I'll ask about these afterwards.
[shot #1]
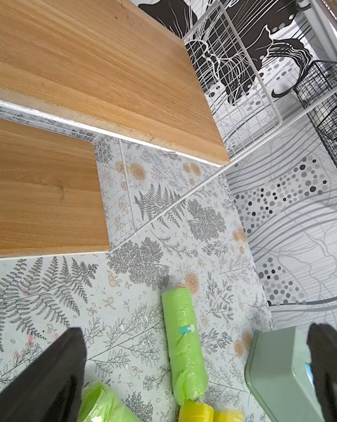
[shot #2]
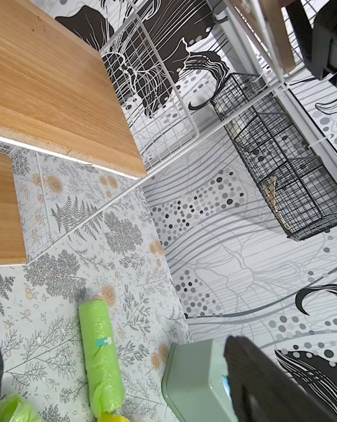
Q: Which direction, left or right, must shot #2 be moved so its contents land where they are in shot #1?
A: right
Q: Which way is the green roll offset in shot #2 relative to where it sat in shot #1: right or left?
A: left
